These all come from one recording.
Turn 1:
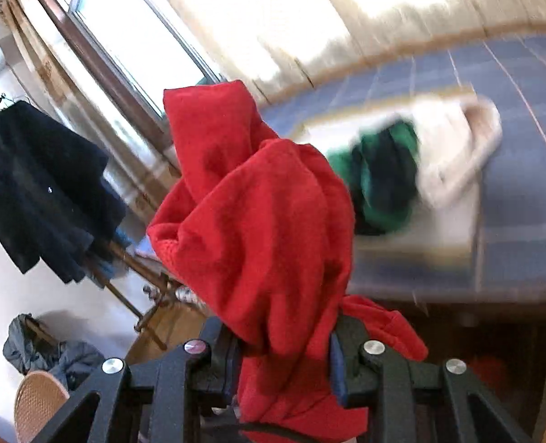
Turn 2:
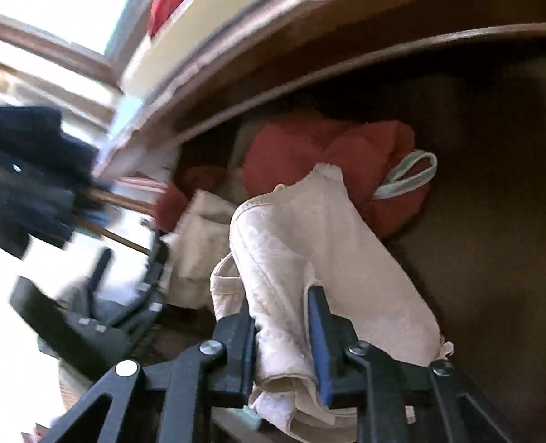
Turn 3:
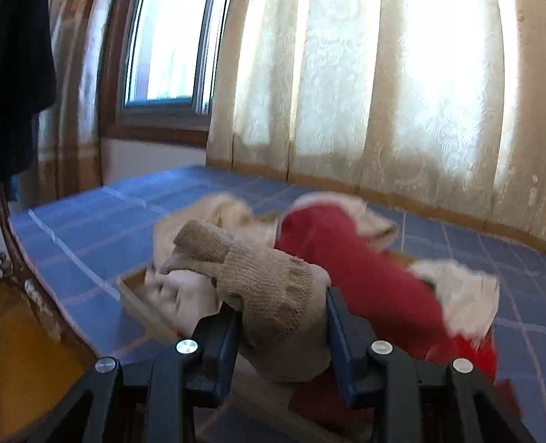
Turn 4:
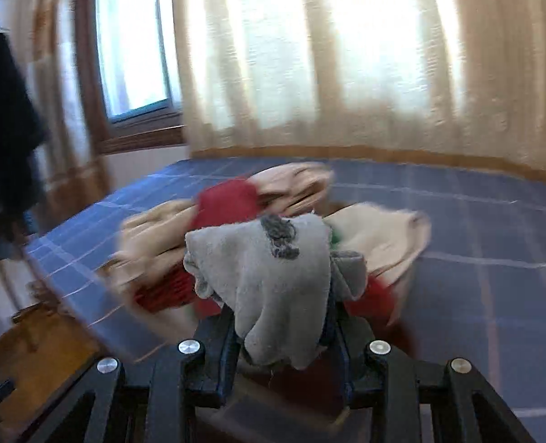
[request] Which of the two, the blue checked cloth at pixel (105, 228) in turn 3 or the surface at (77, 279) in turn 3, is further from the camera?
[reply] The blue checked cloth at pixel (105, 228) in turn 3
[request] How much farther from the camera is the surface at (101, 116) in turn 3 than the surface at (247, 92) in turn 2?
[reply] 36.8 inches
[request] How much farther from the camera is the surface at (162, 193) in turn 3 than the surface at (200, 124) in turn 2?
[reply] 11.8 inches
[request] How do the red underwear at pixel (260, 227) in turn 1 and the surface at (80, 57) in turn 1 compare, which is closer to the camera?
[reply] The red underwear at pixel (260, 227) in turn 1
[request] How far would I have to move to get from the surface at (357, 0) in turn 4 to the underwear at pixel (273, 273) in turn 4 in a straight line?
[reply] 22.5 inches
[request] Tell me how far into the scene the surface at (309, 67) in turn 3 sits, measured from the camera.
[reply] 21.8 inches
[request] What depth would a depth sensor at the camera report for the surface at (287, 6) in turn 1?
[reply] 20.5 inches
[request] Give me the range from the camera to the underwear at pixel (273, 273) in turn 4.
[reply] 3.2 inches
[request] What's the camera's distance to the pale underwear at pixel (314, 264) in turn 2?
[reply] 5.4 inches
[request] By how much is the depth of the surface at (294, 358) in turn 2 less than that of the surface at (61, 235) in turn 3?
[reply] 9.3 inches
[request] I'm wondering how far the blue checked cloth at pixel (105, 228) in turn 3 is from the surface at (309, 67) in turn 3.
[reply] 20.4 inches
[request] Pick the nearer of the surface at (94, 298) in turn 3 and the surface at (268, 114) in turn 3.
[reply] The surface at (94, 298) in turn 3
